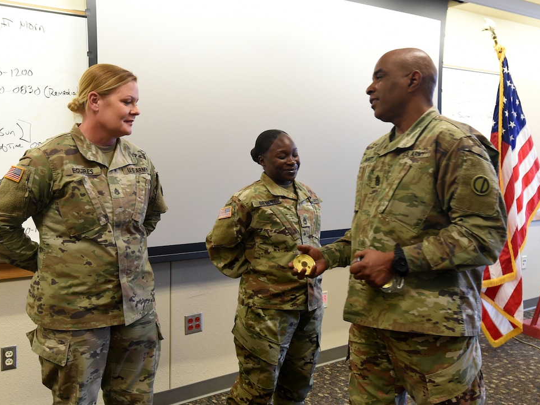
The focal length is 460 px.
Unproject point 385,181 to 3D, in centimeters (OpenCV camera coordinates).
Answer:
(35, -7, 144)

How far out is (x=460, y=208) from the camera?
1.26 meters

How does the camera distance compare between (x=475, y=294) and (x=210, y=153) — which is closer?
(x=475, y=294)

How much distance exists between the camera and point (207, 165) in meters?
2.59

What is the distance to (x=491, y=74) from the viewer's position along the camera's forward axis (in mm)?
4020

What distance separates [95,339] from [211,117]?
4.64ft

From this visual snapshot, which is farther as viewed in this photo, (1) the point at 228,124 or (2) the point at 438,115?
(1) the point at 228,124

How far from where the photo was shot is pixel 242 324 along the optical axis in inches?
76.7

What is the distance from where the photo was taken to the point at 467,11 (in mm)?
3789

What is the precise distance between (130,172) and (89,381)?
73cm

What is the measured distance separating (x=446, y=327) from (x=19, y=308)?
6.19ft

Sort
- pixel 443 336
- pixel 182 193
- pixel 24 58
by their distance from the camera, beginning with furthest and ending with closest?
pixel 182 193
pixel 24 58
pixel 443 336

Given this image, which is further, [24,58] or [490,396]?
[490,396]

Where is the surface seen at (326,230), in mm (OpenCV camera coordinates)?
(375, 190, 3095)

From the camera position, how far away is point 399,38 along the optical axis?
10.8 ft

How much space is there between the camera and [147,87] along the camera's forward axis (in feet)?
7.76

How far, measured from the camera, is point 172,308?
255 cm

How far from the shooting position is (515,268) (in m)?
3.13

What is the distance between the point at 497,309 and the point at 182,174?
91.2 inches

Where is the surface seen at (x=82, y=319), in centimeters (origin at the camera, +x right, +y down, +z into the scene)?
(-62, 39, 152)

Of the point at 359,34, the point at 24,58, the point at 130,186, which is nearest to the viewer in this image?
the point at 130,186

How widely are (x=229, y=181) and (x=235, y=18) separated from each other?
91cm

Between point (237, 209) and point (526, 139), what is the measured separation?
7.88 feet
